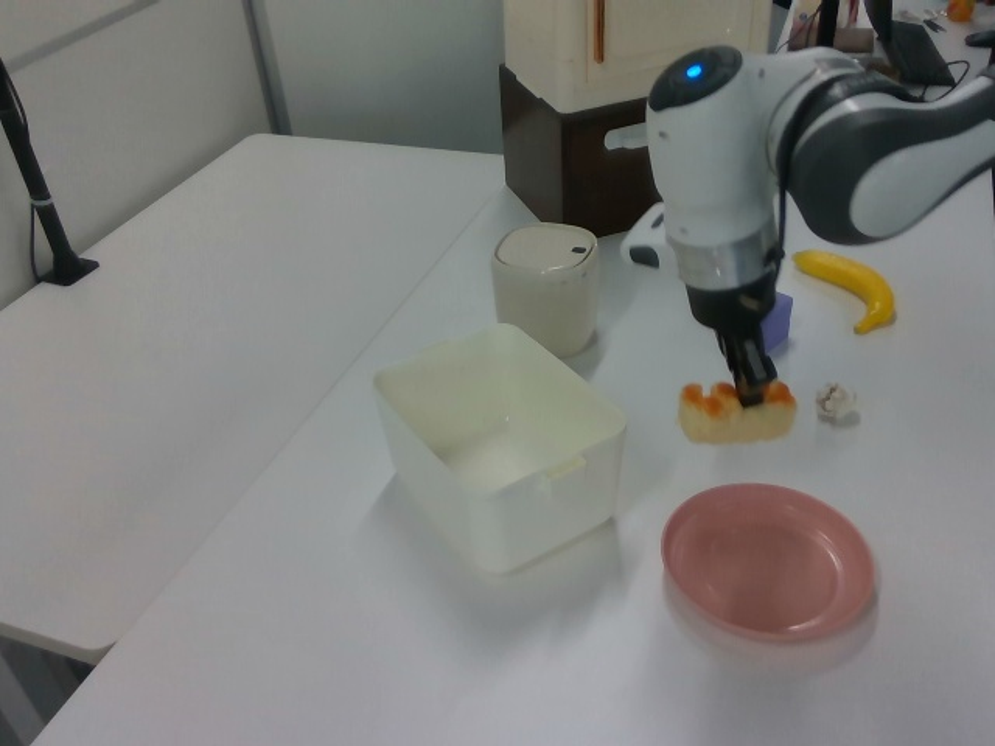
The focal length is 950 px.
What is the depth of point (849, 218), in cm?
64.6
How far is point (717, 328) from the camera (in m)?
0.82
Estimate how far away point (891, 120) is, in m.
0.63
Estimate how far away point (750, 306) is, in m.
0.80
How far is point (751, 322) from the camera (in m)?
0.81
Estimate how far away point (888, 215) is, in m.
0.64
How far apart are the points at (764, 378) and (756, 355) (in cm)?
2.2
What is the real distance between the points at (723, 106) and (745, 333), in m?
0.22
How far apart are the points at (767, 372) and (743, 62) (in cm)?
27.2
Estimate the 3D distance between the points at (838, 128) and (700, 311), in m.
0.22
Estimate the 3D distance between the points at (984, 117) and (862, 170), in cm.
8.9
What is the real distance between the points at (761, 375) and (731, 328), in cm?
5.0
